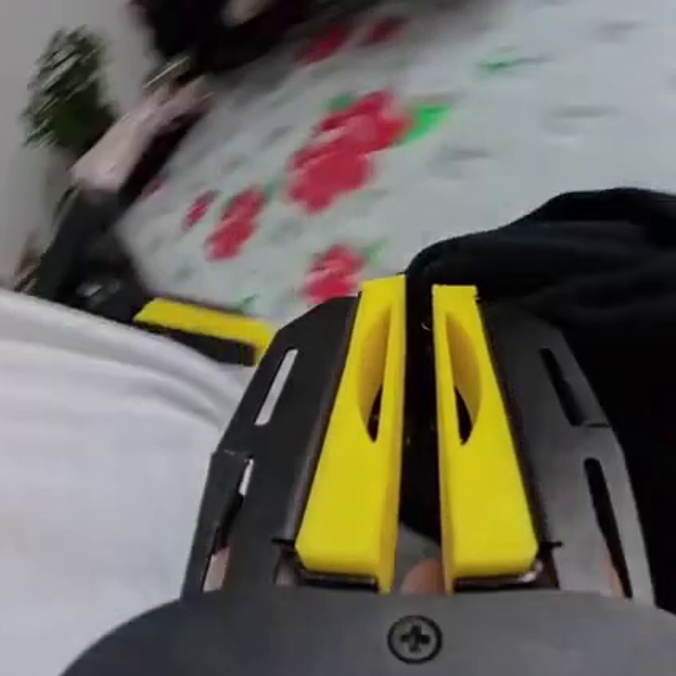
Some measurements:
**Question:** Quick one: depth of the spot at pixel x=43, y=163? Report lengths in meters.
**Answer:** About 1.353 meters.

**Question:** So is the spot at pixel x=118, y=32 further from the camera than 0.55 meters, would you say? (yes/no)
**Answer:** Yes.

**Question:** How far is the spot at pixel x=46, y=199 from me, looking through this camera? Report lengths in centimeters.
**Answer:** About 142.0 centimeters.

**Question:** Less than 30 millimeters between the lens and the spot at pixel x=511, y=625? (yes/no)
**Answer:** No.

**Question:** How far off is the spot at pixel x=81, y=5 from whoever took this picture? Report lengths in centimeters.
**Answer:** About 117.2 centimeters.

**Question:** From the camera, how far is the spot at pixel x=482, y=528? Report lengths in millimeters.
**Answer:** About 62 millimeters.

